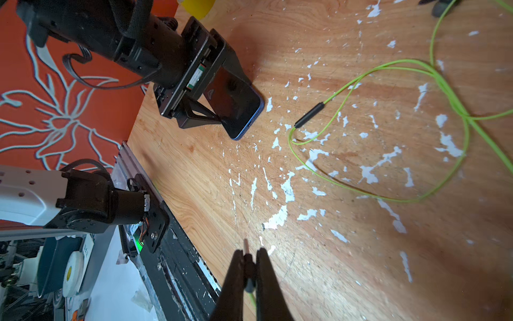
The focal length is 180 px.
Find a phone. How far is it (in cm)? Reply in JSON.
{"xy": [236, 102], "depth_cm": 28.0}
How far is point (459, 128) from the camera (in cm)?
13.1
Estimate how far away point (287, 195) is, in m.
0.20
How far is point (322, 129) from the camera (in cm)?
19.3
